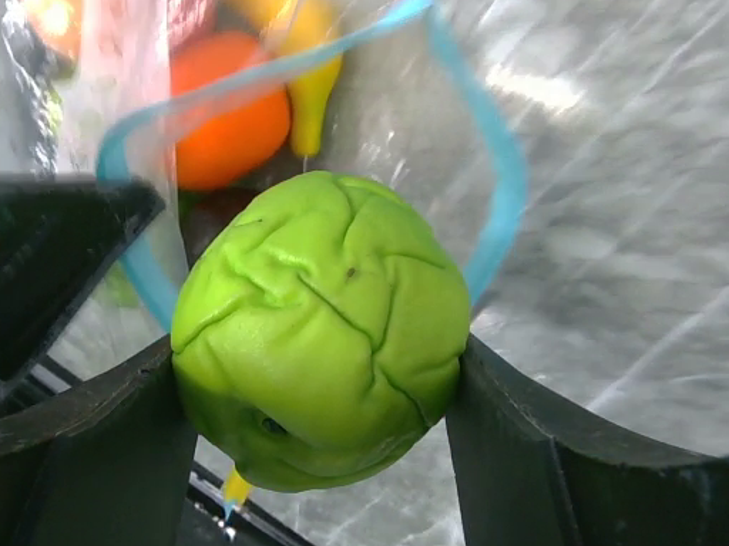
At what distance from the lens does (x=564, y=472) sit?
66 millimetres

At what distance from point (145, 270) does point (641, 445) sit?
0.600 feet

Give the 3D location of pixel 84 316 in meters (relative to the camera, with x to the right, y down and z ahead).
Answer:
(-0.189, 0.029, 0.369)

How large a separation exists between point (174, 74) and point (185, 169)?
3.9 cm

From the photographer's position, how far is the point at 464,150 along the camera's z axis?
0.811 feet

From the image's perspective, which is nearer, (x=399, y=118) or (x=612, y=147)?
(x=612, y=147)

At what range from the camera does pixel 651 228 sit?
22.0 cm

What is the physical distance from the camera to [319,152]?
277 mm

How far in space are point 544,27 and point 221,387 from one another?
0.20 m

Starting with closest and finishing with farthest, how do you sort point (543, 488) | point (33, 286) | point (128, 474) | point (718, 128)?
point (543, 488)
point (128, 474)
point (33, 286)
point (718, 128)

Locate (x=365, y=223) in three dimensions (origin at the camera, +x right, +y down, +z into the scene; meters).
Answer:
(0.000, -0.010, 0.113)

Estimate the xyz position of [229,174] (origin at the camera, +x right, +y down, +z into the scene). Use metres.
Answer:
(-0.060, -0.044, 0.247)

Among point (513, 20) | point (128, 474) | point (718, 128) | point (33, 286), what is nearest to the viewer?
point (128, 474)

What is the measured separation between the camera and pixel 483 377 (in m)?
0.11

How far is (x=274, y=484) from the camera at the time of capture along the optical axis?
0.12m

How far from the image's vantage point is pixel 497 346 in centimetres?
25.2

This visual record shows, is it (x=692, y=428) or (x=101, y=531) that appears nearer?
(x=101, y=531)

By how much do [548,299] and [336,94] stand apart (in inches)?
5.40

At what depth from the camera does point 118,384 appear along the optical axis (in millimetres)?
99

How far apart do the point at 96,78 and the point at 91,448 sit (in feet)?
0.58

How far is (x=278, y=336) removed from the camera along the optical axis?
0.332 feet

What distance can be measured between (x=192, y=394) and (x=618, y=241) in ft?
0.59

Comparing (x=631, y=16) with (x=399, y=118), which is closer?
(x=631, y=16)
